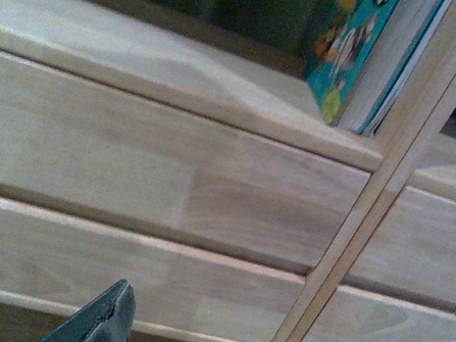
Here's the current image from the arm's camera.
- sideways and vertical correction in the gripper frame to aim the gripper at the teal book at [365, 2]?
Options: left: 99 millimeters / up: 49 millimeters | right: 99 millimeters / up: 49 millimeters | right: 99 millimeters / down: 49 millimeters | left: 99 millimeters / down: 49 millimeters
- right: 99 millimeters / up: 49 millimeters
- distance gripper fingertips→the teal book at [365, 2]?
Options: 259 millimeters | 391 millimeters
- 391 millimeters
